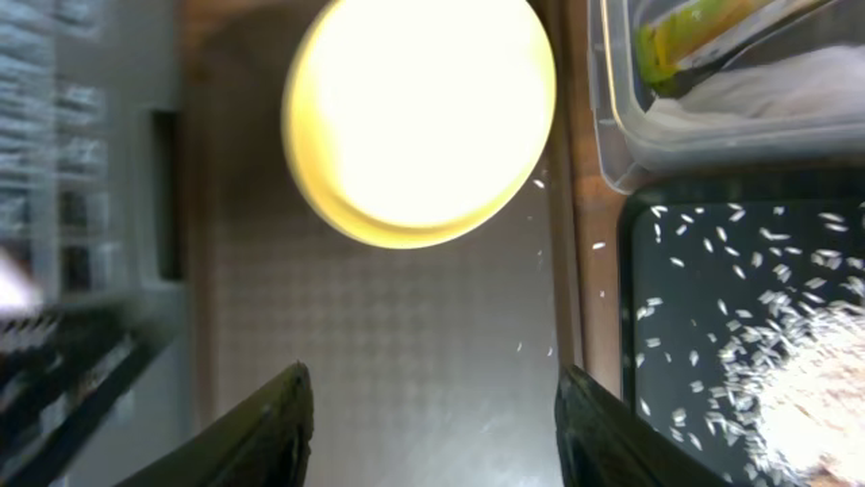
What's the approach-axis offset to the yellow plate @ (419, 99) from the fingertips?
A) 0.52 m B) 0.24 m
B
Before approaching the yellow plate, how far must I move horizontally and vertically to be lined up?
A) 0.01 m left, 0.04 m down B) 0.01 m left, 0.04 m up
B
